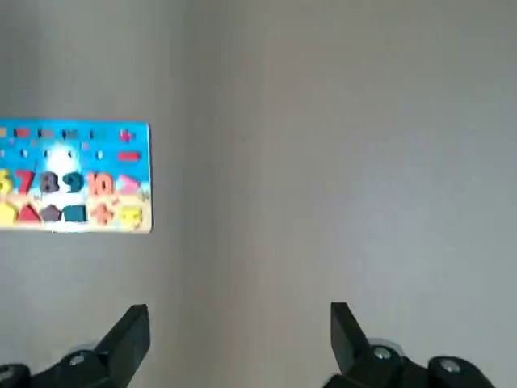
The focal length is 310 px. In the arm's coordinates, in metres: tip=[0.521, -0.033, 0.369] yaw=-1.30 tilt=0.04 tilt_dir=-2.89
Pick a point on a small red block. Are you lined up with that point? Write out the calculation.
Small red block: at (126, 155)
Where the gripper would land: (255, 194)
Offset right in the picture ≈ -0.206 m
Offset up in the picture ≈ 0.065 m
Picture right, in the arm's axes = (cos(yaw), sin(yaw)) = (cos(-1.30), sin(-1.30)) = (0.267, -0.964)
Picture up, in the arm's axes = (-sin(yaw), cos(yaw)) = (0.964, 0.267)
Move = offset right × picture right + offset up × picture up = -0.206 × (0.267, -0.964) + 0.065 × (0.964, 0.267) = (0.008, 0.216) m
Goal = tip + move = (0.521, -0.033) + (0.008, 0.216) = (0.529, 0.183) m
Length of the move = √(0.008² + 0.216²) = 0.216 m
Lined up (within 0.02 m)? 0.216 ≥ 0.02, so no
